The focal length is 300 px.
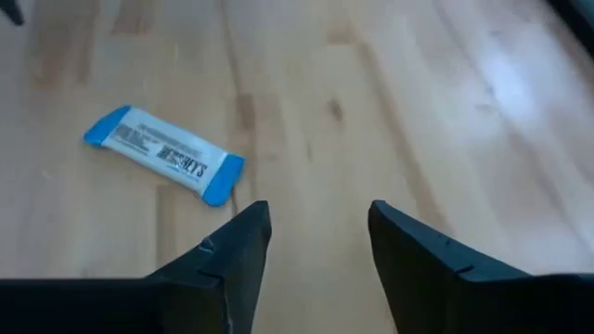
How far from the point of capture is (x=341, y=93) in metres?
0.235

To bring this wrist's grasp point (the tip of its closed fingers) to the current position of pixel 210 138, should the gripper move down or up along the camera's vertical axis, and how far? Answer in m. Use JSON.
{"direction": "up", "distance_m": 0.038}

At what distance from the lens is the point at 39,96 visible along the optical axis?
195mm

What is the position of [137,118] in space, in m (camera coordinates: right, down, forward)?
(-0.102, -0.033, 0.196)

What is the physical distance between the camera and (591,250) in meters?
0.208

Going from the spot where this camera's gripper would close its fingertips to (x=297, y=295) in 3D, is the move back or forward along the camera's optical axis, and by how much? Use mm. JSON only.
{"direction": "forward", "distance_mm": 57}

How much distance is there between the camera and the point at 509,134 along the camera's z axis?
0.244m

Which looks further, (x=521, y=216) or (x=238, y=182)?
(x=521, y=216)

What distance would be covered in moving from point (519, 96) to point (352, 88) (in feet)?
0.517

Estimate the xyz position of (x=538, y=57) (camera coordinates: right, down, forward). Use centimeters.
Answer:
(24.3, -11.0, 29.7)

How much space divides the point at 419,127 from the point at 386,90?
4.0 centimetres

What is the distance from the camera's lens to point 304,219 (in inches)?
7.31

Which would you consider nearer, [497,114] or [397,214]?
[397,214]

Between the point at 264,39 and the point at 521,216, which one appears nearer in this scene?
the point at 521,216

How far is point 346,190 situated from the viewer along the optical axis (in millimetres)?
199

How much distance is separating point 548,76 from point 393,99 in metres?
0.174

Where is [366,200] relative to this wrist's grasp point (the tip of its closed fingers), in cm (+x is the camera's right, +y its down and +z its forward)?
(3.7, 0.3, 8.8)

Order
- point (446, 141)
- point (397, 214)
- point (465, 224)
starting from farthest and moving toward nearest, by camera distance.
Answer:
point (446, 141)
point (465, 224)
point (397, 214)

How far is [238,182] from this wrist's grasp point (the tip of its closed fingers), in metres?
0.092

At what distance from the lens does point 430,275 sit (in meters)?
0.068

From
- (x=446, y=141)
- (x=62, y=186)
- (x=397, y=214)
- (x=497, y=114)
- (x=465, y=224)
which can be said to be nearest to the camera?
(x=397, y=214)

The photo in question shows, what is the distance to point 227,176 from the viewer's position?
0.189 m

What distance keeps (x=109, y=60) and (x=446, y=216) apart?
0.854ft

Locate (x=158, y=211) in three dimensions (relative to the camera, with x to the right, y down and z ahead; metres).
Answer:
(-0.079, 0.025, 0.174)

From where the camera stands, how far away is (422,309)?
0.235ft

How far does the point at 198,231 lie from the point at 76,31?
18.3 centimetres

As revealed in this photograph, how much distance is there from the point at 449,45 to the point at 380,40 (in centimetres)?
7.1
